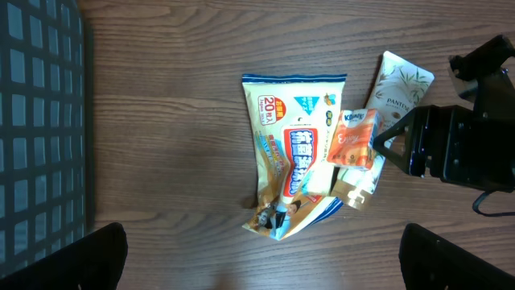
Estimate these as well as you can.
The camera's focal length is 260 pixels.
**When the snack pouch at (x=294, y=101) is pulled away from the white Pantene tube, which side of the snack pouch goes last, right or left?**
right

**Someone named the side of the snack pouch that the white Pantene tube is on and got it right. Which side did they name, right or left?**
right

